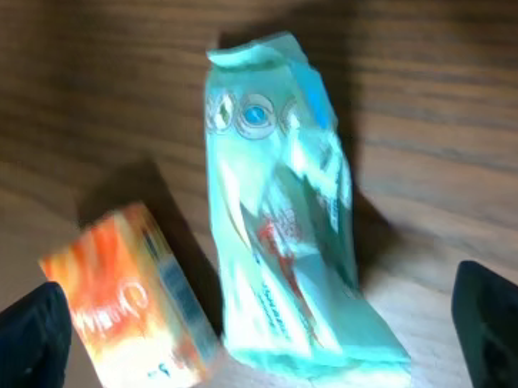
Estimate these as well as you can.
<question>Work out how far the gripper fingertips are from the orange Kleenex pack at <141, 325>. [cm] Round it. Write numbers in words.</question>
<answer>ten centimetres</answer>
<question>What's the fingertip-to-target distance if the target is the green packet at <306, 331> (cm)? Round it. Write numbers in words.</question>
<answer>six centimetres</answer>
